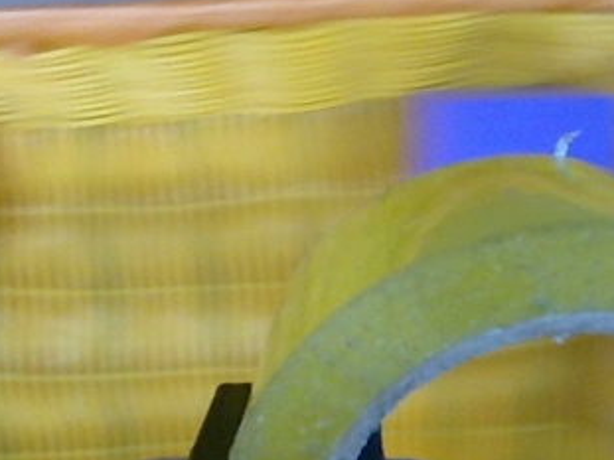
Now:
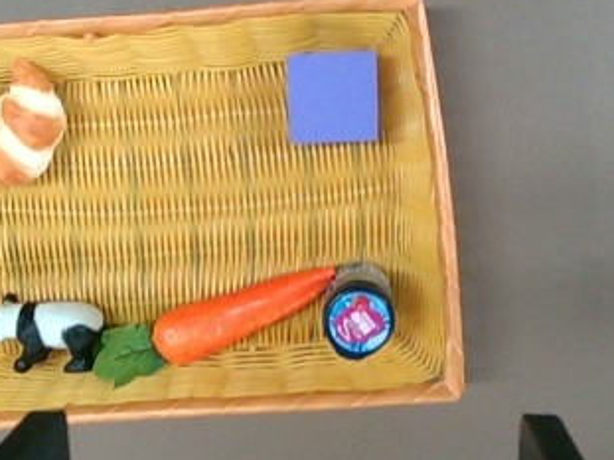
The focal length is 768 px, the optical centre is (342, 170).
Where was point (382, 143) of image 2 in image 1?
hidden
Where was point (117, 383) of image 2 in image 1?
out of view
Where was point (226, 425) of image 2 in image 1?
out of view
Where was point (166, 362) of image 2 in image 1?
out of view
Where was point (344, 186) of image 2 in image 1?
hidden
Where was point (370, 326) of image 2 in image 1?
out of view
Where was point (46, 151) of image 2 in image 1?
out of view
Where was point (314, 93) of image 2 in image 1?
hidden
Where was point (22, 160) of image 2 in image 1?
out of view
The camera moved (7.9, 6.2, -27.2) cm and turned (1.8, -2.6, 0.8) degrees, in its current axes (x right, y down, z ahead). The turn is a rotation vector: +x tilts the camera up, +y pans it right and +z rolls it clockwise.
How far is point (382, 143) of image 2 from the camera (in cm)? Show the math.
Same point in image 1: hidden, so can't triangulate
Depth ≈ 57.4 cm
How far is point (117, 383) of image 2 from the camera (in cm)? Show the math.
Same point in image 1: out of view, so can't triangulate
Depth ≈ 54.8 cm
